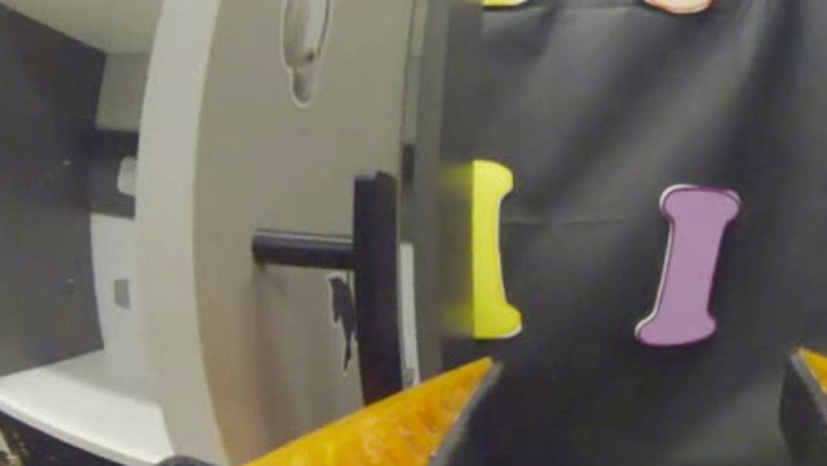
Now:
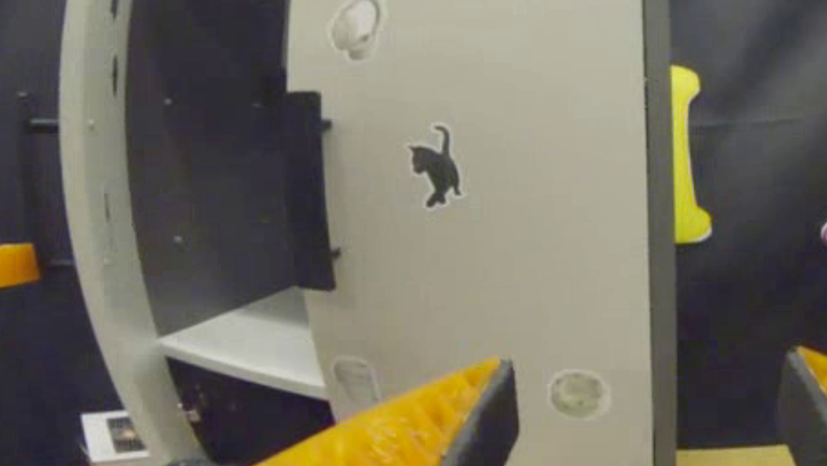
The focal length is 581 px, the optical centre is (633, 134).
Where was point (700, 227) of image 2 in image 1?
[508, 323]
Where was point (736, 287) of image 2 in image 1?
[543, 385]
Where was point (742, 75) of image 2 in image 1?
[556, 174]
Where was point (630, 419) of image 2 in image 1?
out of view
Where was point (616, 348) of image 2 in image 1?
hidden
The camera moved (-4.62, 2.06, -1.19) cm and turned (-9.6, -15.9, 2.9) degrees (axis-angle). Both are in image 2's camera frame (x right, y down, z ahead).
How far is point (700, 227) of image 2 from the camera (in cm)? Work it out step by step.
Same point in image 1: (508, 323)
Lens distortion: too large to triangulate
Estimated depth ≈ 91.7 cm
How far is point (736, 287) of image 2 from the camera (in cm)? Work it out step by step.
Same point in image 1: (543, 385)
Lens distortion: too large to triangulate
Estimated depth ≈ 92.8 cm
